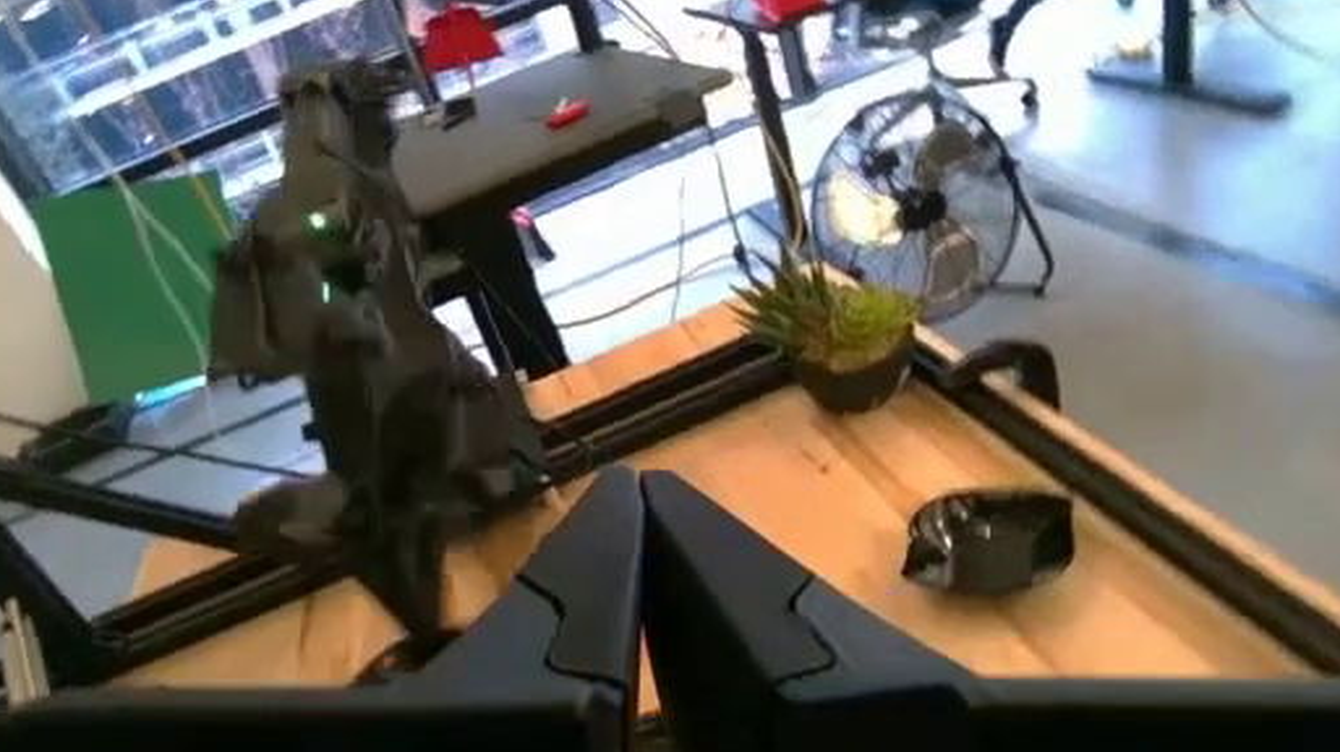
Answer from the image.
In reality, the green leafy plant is 6.9 cm wide.
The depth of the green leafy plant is 64.9 cm.
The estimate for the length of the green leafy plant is 13.0 cm.
